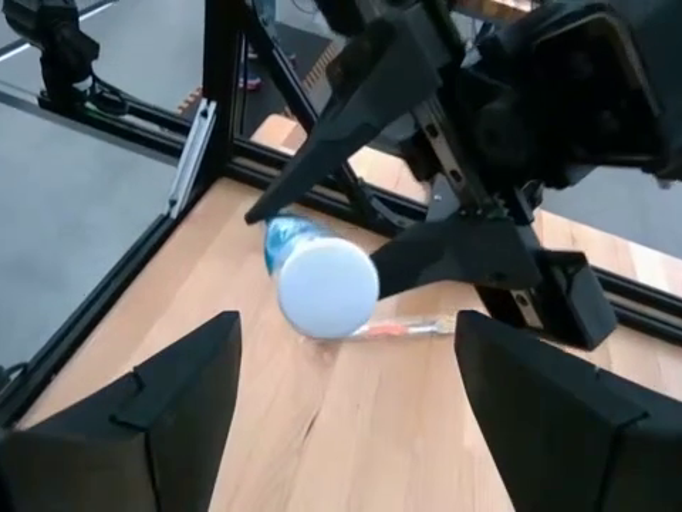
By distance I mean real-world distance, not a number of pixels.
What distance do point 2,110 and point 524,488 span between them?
2.402 metres

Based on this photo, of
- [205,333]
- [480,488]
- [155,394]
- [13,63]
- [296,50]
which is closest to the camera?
[155,394]

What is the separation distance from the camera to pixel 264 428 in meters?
0.419

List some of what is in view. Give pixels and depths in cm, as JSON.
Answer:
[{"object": "cap", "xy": [330, 289], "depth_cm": 9.9}]

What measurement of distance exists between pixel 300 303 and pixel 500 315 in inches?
5.87

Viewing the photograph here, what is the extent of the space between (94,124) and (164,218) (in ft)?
0.714

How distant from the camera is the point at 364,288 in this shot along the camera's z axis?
0.331 feet

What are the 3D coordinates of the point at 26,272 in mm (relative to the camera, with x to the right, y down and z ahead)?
(-991, 52, 1380)

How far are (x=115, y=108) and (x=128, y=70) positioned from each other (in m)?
1.921

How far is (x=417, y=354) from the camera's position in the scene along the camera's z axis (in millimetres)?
513

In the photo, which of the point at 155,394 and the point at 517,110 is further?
the point at 517,110

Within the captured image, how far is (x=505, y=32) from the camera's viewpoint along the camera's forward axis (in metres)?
0.163

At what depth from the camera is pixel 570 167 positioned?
0.166 m

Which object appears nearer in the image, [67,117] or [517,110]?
[517,110]

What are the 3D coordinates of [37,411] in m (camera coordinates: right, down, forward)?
(-0.262, 0.135, 0.380)

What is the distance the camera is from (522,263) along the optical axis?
168mm

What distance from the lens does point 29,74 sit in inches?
81.30

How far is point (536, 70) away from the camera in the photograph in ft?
0.512
